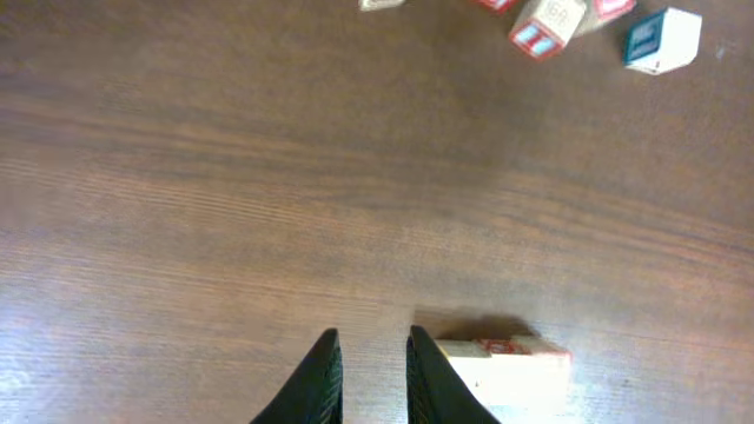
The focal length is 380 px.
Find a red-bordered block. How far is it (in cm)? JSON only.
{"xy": [535, 39], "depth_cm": 25.7}
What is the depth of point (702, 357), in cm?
32.1
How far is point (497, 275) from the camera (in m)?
0.276
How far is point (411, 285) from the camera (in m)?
0.262
